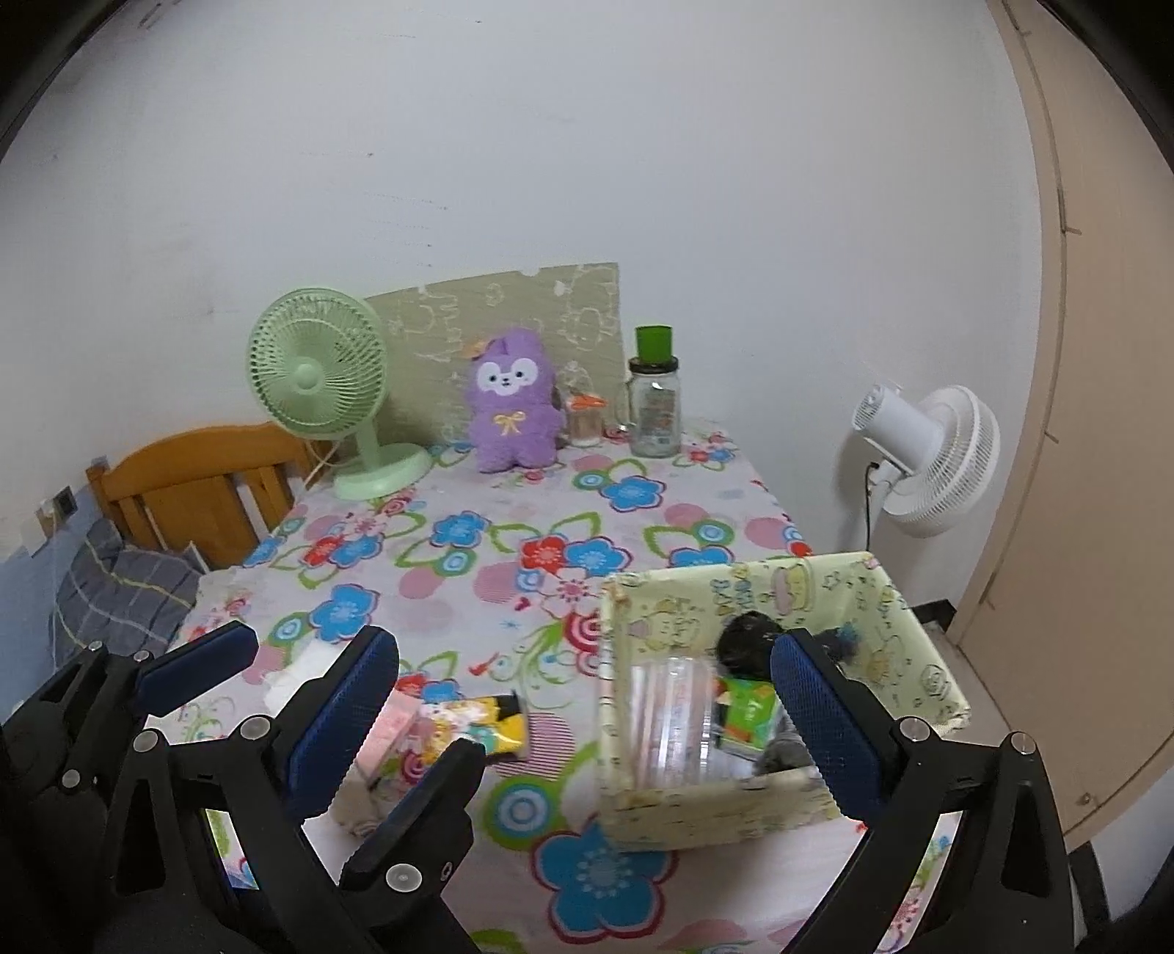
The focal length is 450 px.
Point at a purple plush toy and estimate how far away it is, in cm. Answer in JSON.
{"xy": [515, 425], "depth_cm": 63.0}
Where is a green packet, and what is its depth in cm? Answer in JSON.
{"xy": [752, 704], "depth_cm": 25.4}
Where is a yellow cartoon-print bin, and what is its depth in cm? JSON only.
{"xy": [654, 614], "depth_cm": 29.3}
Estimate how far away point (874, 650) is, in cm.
24.5
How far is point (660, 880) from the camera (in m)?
0.188
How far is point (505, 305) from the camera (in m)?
0.670
